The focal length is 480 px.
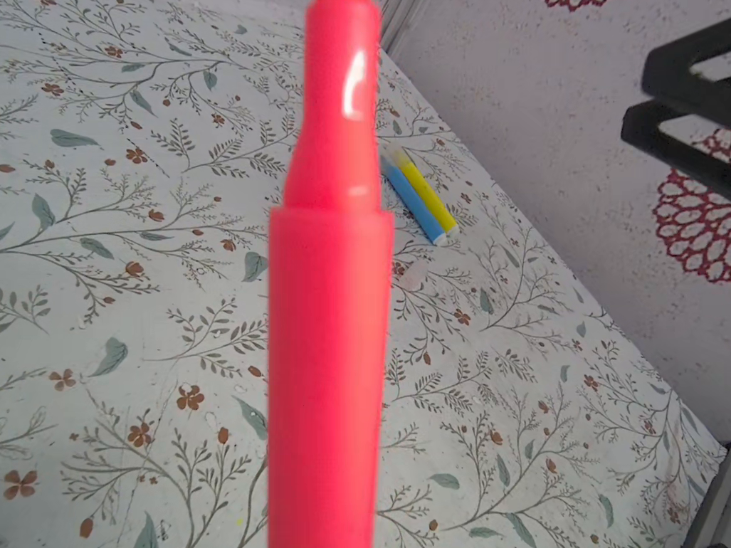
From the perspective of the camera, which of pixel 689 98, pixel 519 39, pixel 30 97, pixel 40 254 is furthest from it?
pixel 519 39

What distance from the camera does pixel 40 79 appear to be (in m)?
0.372

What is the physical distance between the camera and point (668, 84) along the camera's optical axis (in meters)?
0.205

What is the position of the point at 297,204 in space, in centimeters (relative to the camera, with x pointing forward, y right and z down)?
(5.5, -0.8, -0.7)

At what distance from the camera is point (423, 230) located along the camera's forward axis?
0.528m

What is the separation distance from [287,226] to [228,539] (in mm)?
234

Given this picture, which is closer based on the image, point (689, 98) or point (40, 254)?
point (689, 98)

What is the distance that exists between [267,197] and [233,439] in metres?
0.220

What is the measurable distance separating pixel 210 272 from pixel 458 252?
292 mm

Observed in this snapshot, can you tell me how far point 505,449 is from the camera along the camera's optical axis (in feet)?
1.265

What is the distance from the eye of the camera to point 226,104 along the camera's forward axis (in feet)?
1.589

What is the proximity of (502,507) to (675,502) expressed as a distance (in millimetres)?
229

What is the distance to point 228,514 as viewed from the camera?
241 mm

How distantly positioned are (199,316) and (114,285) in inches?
2.18

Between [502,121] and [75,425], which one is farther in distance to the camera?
[502,121]

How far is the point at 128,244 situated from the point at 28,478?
0.515ft

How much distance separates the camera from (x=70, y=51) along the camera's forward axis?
0.411 m

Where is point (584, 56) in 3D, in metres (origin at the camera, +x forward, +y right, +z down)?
(0.673, 0.273, -0.255)

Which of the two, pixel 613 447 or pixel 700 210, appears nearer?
pixel 613 447

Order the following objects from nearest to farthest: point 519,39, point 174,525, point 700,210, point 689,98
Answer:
1. point 689,98
2. point 174,525
3. point 700,210
4. point 519,39

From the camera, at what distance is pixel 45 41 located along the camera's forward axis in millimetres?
402

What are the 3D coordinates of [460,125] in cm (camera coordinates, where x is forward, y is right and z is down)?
(79.7, 14.2, -21.4)

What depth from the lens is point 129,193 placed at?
1.138 ft
